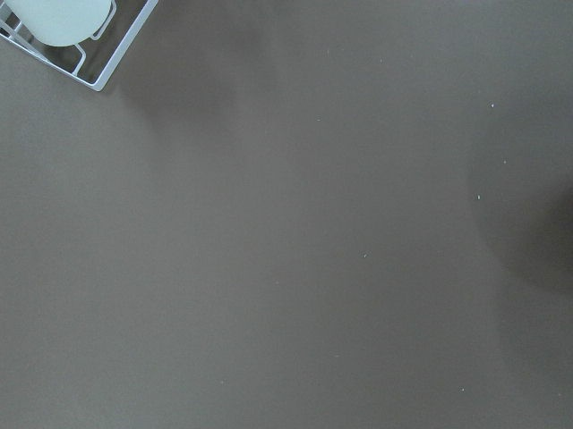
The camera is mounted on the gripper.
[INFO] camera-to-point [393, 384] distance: 395 mm
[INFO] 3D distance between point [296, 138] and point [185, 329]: 217 mm
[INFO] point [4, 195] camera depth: 409 mm
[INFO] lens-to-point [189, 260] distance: 405 mm
